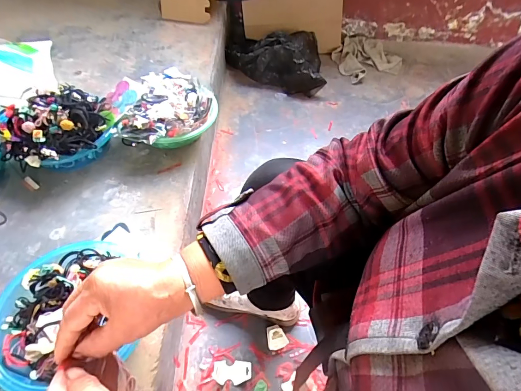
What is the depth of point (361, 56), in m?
1.462
